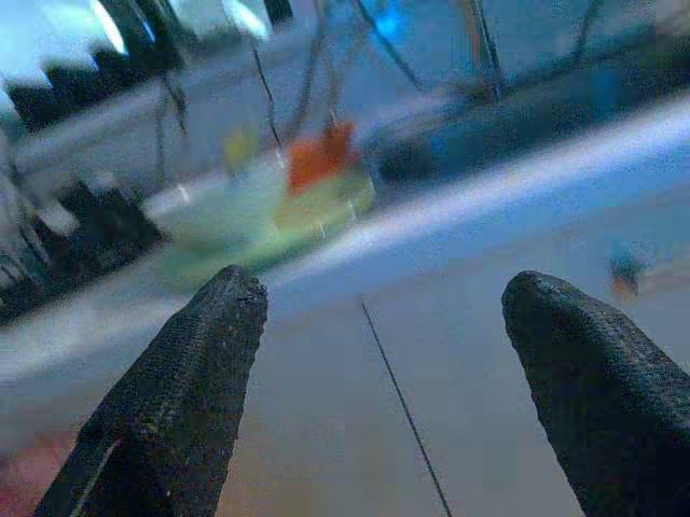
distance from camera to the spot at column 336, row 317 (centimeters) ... 34
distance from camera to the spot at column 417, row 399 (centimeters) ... 38
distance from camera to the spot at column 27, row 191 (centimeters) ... 84
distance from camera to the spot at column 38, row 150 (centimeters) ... 82
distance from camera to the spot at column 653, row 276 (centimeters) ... 32
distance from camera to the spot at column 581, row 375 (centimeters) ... 7
